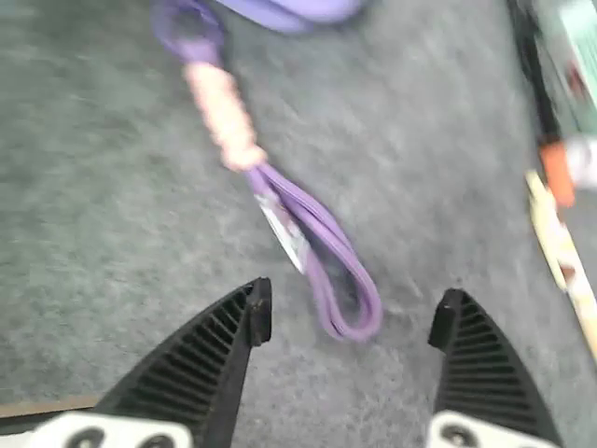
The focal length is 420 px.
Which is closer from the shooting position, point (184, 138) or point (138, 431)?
point (138, 431)

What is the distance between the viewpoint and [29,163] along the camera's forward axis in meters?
0.169

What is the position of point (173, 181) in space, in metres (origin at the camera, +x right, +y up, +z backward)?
(-0.057, 0.018, -0.179)

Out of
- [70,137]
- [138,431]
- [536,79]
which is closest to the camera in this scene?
[138,431]

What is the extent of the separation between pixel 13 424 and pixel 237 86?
17.0 centimetres

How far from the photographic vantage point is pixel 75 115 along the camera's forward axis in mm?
170

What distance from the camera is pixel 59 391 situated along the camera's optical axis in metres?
0.184

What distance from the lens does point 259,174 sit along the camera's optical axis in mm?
181

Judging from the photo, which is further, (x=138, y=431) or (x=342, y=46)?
(x=342, y=46)

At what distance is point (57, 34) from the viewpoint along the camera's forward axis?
164 mm

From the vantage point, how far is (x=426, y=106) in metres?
0.194

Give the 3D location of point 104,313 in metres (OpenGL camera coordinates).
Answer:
(-0.088, -0.038, -0.183)

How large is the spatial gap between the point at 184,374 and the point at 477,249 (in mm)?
164

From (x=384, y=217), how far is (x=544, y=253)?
0.288 feet

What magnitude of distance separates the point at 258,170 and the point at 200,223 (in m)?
0.035

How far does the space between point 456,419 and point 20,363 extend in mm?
185

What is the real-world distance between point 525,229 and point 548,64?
8.0 centimetres

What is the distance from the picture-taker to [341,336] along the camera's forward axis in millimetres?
204

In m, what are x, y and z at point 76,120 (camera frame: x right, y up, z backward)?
(-0.093, 0.042, -0.170)

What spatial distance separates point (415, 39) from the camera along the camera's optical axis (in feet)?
0.619

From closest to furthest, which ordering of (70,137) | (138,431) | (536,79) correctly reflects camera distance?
(138,431)
(70,137)
(536,79)

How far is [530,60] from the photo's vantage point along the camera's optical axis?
0.195m
